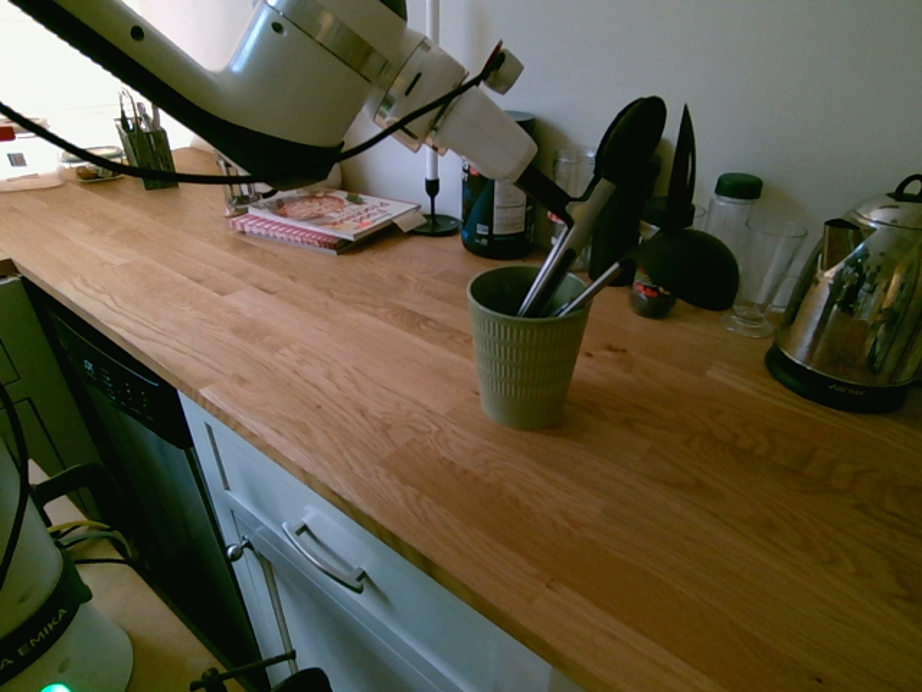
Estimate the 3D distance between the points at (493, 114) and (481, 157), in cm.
3.3
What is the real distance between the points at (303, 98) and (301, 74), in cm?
1.5
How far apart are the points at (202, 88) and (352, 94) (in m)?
0.100
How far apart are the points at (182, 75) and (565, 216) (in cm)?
33.8
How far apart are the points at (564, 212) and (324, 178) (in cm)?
22.8
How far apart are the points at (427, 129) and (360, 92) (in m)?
0.058
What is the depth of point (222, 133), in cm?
39.0
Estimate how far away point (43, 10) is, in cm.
30.8
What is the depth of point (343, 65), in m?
0.391
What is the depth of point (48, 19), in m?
0.312
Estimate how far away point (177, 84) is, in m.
0.361
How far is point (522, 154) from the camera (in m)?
0.442
